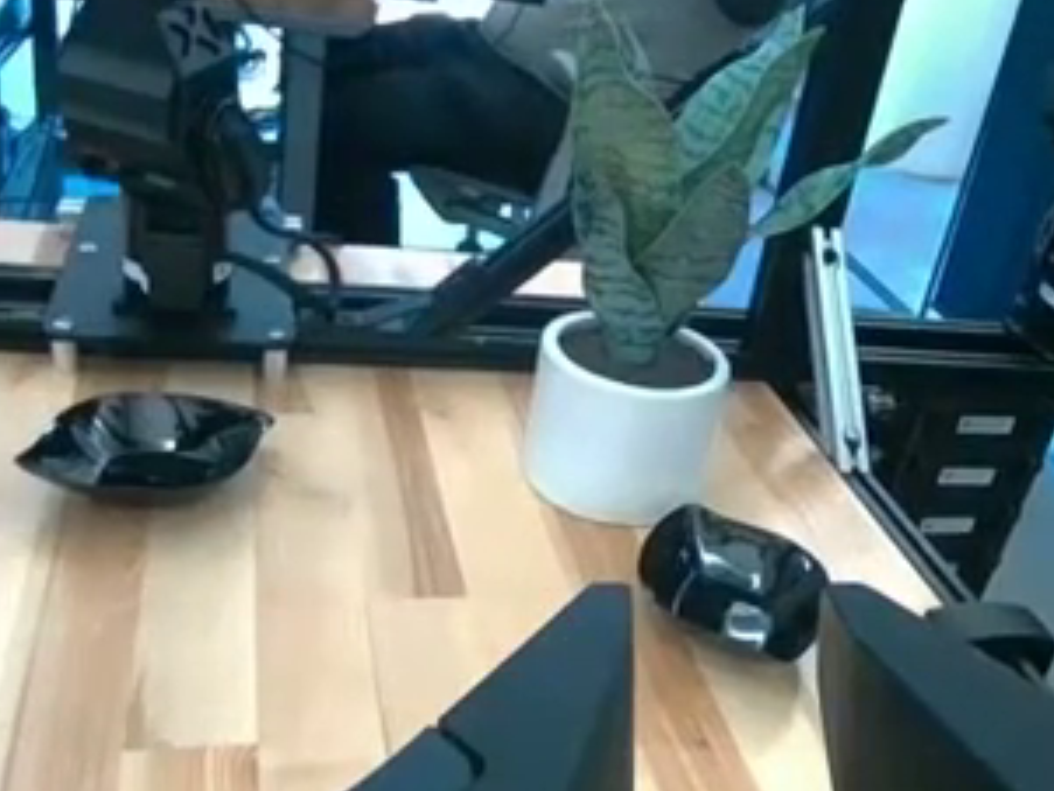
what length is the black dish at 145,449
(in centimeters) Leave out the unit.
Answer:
9.3
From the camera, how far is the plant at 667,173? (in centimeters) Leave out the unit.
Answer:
49.3
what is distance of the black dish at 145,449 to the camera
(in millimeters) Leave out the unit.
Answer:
489
